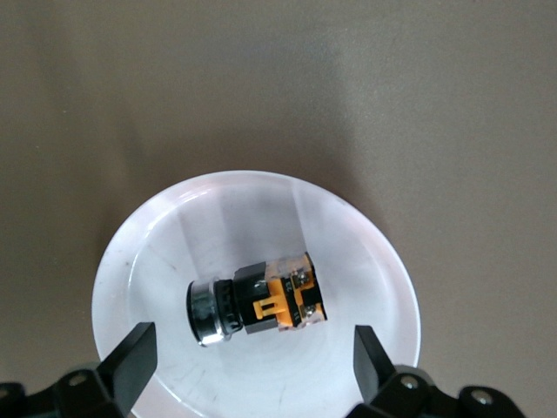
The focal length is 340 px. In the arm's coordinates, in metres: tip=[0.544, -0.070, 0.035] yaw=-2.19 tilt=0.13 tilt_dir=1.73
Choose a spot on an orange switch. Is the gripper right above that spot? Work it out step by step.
Orange switch: at (262, 303)
Spot straight below the gripper: (258, 331)
Gap right in the image ≈ 0.002 m
Gap up in the image ≈ 0.016 m
Image right, in the arm's axes = (cos(yaw), sin(yaw)) = (cos(-2.19), sin(-2.19)) = (-0.580, -0.814)
Image up, in the arm's axes = (-sin(yaw), cos(yaw)) = (0.814, -0.580)
Move = gap right × image right + gap up × image up = 0.002 × (-0.580, -0.814) + 0.016 × (0.814, -0.580) = (0.012, -0.011) m
Goal = tip + move = (0.544, -0.070) + (0.012, -0.011) = (0.556, -0.081) m
Distance to move = √(0.012² + (-0.011)²) = 0.016 m
Lined up (within 0.02 m)? 0.016 < 0.02, so yes
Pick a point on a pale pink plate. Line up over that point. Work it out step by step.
Pale pink plate: at (260, 195)
Spot straight below the gripper: (258, 331)
Gap right in the image ≈ -0.002 m
Gap up in the image ≈ 0.062 m
Image right, in the arm's axes = (cos(yaw), sin(yaw)) = (cos(-2.19), sin(-2.19)) = (-0.580, -0.814)
Image up, in the arm's axes = (-sin(yaw), cos(yaw)) = (0.814, -0.580)
Move = gap right × image right + gap up × image up = -0.002 × (-0.580, -0.814) + 0.062 × (0.814, -0.580) = (0.052, -0.034) m
Goal = tip + move = (0.544, -0.070) + (0.052, -0.034) = (0.596, -0.104) m
Distance to move = √(0.052² + (-0.034)²) = 0.062 m
Already lined up (within 0.02 m)? 0.062 ≥ 0.02, so no
